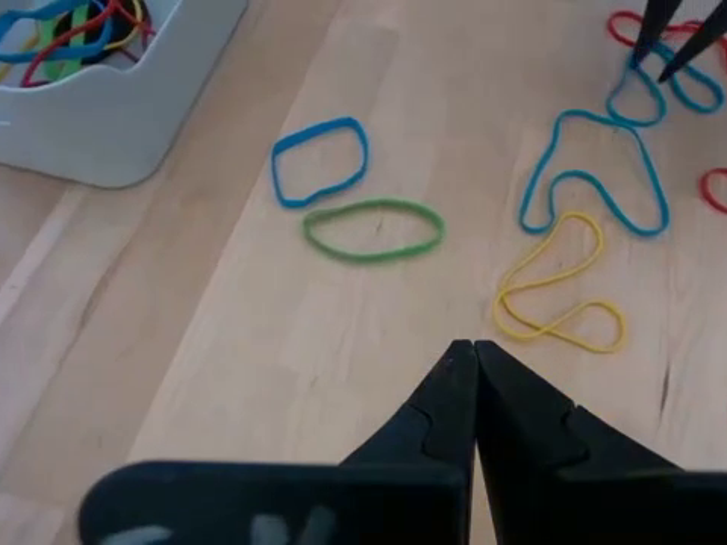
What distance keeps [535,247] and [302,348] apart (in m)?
0.136

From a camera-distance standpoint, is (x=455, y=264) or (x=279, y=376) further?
(x=455, y=264)

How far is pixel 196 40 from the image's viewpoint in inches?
11.16

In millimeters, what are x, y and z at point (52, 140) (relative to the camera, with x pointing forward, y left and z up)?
(237, 140, 60)

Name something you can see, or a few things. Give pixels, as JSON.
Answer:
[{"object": "yellow band", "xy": [546, 329]}]

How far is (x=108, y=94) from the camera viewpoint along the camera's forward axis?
225 millimetres

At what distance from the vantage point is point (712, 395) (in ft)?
0.746

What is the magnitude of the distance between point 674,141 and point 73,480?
371 mm

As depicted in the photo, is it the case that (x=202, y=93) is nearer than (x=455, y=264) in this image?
No

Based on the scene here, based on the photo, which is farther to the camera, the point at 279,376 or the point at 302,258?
the point at 302,258

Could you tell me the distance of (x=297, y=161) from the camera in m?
0.286

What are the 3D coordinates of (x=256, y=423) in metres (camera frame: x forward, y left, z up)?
(0.227, 0.048, -0.069)

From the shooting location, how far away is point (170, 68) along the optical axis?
264 millimetres

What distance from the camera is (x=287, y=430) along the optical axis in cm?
22.6

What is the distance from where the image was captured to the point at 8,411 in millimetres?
232

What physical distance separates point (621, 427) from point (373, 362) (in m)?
0.123

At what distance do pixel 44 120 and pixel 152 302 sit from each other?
3.56 inches

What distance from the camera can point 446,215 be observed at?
271 mm
